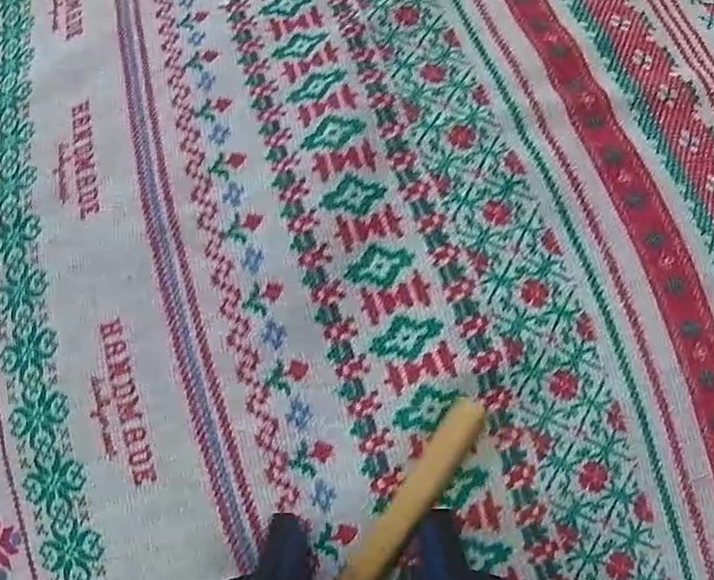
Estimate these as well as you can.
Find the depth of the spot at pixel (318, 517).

12 centimetres.

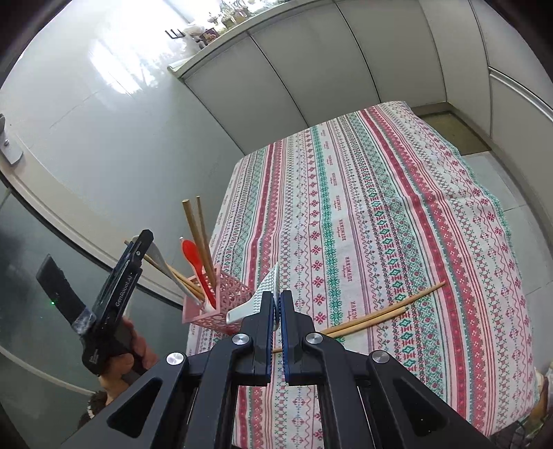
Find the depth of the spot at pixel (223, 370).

6 centimetres.

